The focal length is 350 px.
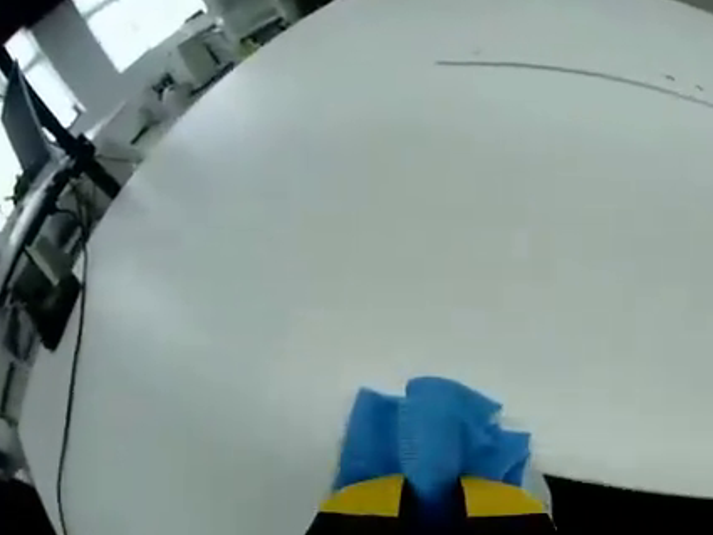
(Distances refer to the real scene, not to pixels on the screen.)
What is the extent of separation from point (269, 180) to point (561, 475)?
10.90 inches

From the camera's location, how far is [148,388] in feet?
0.681

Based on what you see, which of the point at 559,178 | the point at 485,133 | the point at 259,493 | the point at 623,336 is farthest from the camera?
the point at 485,133

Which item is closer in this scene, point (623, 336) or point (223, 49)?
point (623, 336)

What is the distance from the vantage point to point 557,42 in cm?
29.2

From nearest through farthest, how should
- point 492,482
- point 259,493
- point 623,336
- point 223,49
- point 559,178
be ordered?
point 492,482
point 623,336
point 259,493
point 559,178
point 223,49

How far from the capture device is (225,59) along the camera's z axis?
3.444 meters

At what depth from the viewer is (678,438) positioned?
0.280ft

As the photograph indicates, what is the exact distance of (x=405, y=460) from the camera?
96 mm

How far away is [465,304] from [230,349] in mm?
134

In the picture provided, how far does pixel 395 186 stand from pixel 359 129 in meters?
0.087

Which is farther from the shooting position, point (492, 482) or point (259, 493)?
point (259, 493)

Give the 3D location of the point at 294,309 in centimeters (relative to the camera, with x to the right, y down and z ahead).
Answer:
(-3.5, 2.2, 19.3)

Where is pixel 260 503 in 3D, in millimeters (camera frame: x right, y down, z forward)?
(-51, 109, 137)

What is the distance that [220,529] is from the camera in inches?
5.35

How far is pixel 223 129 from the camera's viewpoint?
0.400 metres

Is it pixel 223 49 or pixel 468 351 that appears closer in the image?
pixel 468 351

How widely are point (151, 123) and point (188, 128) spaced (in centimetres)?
463.3

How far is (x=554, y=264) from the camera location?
0.498ft

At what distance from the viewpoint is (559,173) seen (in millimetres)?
183

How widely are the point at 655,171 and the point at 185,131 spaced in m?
0.573

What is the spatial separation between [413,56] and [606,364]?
36.3cm

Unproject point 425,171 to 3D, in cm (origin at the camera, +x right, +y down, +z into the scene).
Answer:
(4.2, -6.2, 21.9)
